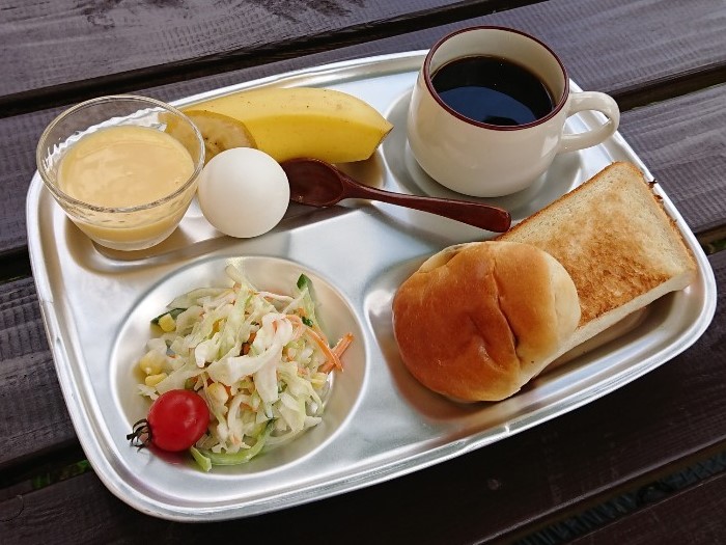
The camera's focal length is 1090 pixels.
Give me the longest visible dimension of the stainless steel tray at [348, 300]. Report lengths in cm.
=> 34.4 centimeters.
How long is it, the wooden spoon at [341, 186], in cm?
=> 13.0 centimeters.
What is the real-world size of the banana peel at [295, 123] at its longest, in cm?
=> 11.6 centimeters.
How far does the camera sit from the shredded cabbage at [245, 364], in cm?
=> 53.9 centimeters.
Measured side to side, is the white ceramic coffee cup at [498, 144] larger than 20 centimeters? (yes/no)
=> No.
